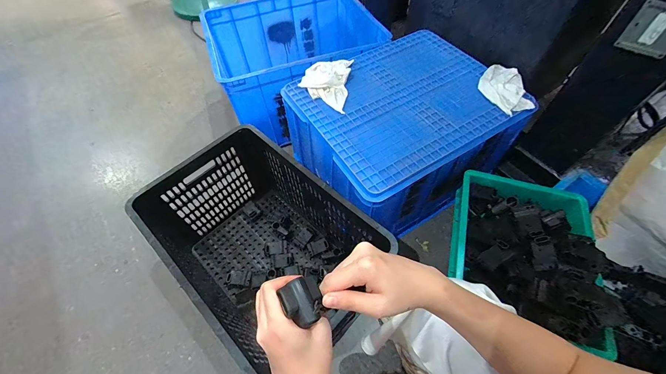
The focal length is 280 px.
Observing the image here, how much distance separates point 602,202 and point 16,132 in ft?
7.006

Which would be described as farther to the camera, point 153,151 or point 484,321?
point 153,151

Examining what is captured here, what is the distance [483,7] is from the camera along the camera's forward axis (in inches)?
30.67

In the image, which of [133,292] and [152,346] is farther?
[133,292]

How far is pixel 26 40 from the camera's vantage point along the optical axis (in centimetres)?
161.3

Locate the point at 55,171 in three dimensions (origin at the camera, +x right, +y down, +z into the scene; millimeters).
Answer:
(-1088, -60, 1108)

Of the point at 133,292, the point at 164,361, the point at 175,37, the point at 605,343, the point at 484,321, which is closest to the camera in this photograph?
the point at 484,321

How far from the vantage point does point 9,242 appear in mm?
972

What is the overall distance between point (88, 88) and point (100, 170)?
1.903ft

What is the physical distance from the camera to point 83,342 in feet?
2.610

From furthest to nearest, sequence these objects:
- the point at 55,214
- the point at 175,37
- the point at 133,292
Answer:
the point at 175,37, the point at 55,214, the point at 133,292

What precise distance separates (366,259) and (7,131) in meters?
1.801

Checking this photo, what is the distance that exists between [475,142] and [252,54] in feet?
3.345

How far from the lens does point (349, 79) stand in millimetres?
809

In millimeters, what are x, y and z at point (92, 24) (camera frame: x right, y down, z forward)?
(-1414, -958, 1660)

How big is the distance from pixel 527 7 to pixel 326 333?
82.5 cm

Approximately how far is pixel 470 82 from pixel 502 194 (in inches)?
13.08

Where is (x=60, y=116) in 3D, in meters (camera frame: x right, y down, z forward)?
(-1.246, -0.321, 1.293)

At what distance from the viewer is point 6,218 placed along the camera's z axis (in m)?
1.015

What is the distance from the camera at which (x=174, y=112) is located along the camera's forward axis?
128.8 cm

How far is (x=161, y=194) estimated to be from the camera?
2.331 ft

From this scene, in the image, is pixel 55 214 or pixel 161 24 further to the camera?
pixel 161 24

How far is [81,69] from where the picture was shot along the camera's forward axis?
146.9 centimetres
